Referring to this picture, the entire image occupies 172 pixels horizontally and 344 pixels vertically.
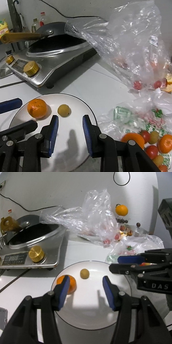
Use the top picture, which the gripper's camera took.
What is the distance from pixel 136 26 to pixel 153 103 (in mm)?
187

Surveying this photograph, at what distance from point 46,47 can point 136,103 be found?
1.066 ft

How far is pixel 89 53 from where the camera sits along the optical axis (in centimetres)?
36.8

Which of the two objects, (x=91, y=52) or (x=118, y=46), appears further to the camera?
(x=91, y=52)

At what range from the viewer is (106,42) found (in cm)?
32.1

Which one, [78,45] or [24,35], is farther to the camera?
[78,45]

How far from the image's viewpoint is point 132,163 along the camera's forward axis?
0.046 m

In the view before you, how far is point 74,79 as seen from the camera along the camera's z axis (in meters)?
0.315

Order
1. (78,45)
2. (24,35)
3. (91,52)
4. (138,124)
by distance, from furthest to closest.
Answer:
1. (91,52)
2. (78,45)
3. (24,35)
4. (138,124)

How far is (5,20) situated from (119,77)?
1128mm

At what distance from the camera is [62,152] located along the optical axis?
13.8 centimetres

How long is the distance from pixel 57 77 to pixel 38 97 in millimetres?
98

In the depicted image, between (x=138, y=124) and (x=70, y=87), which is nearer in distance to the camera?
(x=138, y=124)

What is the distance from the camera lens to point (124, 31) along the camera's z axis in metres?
0.207

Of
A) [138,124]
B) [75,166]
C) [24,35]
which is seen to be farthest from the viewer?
[24,35]

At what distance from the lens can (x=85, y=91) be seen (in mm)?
271

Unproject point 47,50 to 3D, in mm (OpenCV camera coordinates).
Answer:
(-126, -122, 293)

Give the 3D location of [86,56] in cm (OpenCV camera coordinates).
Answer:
(0.5, -11.5, 37.6)

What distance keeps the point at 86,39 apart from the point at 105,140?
1.086ft

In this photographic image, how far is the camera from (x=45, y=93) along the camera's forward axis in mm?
269

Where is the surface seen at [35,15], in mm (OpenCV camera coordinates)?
(-395, -632, 599)

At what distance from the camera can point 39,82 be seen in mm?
201

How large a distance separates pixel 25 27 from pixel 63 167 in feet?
3.611
